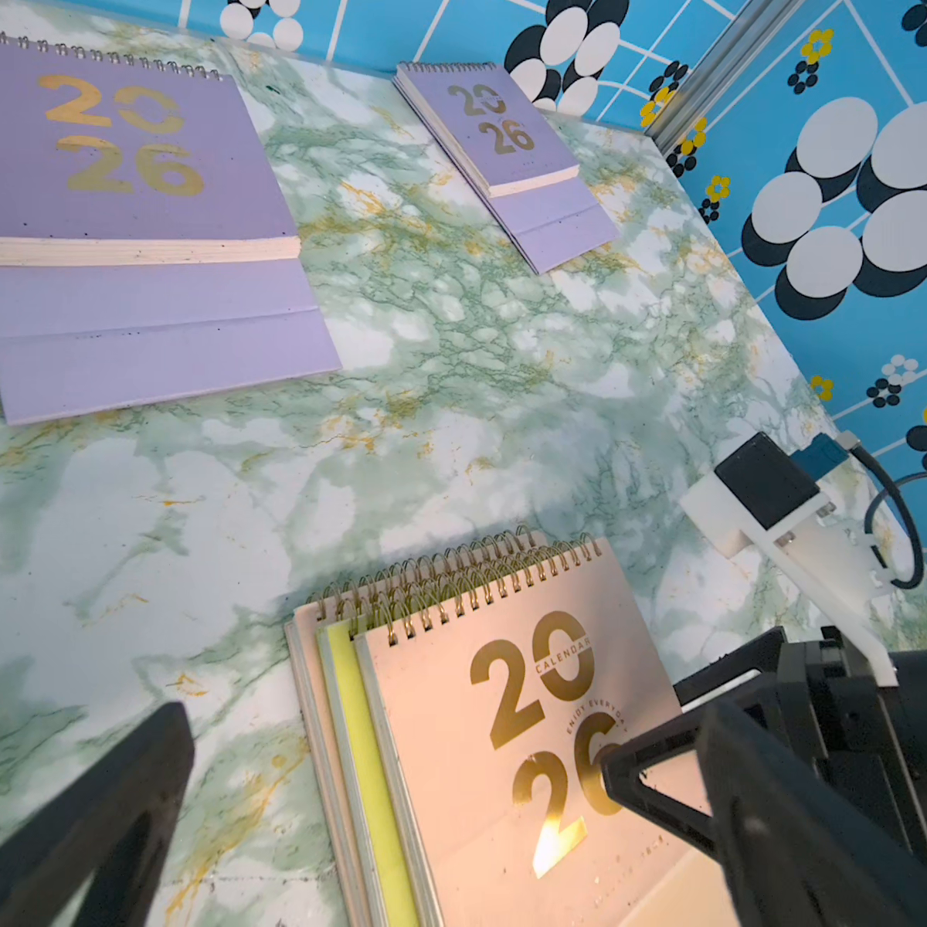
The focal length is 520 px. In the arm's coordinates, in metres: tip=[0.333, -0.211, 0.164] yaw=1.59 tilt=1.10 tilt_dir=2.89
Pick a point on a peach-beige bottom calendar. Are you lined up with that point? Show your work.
Peach-beige bottom calendar: pixel (313, 633)
Spot straight below the gripper: (263, 762)
Gap right in the picture ≈ 0.010 m
Gap up in the picture ≈ 0.044 m
Picture right, in the arm's axes = (cos(yaw), sin(yaw)) = (cos(1.59), sin(1.59)) = (-0.019, 1.000)
Picture up, in the arm's axes = (-sin(yaw), cos(yaw)) = (-1.000, -0.019)
Move = gap right · picture right + gap up · picture up = 0.010 · (-0.019, 1.000) + 0.044 · (-1.000, -0.019) = (-0.044, 0.009) m
Goal = tip + move = (0.333, -0.211) + (-0.044, 0.009) = (0.289, -0.202) m
Length of the move = √((-0.044)² + 0.009²) = 0.045 m
Lined up (within 0.02 m)? 0.045 ≥ 0.02, so no
